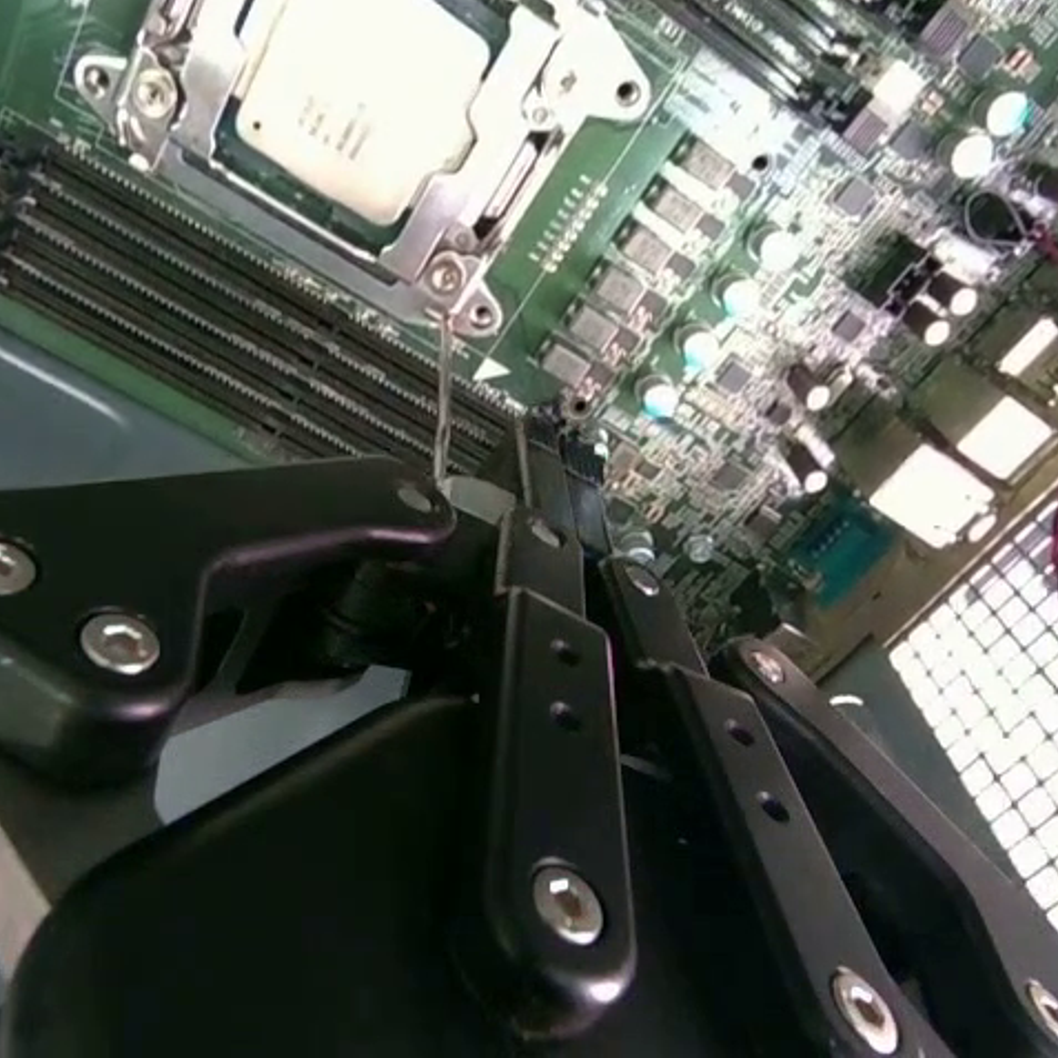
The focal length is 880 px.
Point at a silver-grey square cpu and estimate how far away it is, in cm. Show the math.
Position in the image: (351, 94)
Opposite edges: (273, 32), (465, 152)
Apparent size = √((465 − 273)² + (152 − 32)²) = 226 px
Actual size ≈ 4.3 cm
Depth = focal length × actual size / apparent size = 880 × 4.3 / 226 = 16.7 cm
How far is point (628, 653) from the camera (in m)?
0.11
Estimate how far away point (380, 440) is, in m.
0.22
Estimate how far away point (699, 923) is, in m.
0.08
